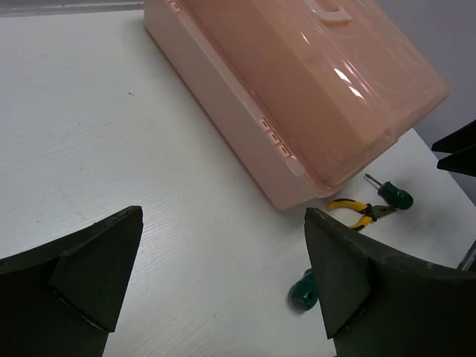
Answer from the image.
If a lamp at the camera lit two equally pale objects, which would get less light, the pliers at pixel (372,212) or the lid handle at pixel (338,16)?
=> the pliers
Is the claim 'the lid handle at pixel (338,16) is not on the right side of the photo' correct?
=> no
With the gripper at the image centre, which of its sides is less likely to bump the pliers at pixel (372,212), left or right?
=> left
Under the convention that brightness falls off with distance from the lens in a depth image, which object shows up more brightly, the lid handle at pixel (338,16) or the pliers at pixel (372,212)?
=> the lid handle
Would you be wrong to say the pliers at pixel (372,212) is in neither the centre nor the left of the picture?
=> no
